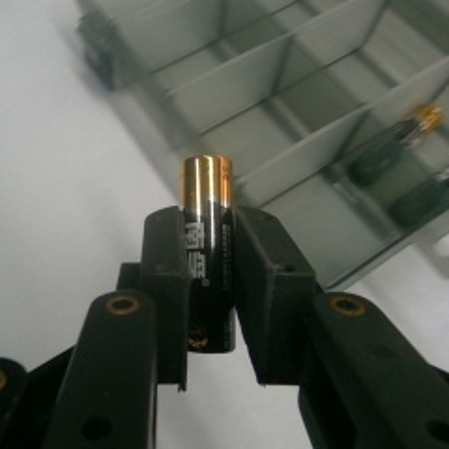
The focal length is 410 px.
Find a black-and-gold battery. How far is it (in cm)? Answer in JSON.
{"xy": [206, 193], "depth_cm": 10.1}
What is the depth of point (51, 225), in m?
0.191
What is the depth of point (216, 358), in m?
0.166
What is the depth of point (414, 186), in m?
0.157
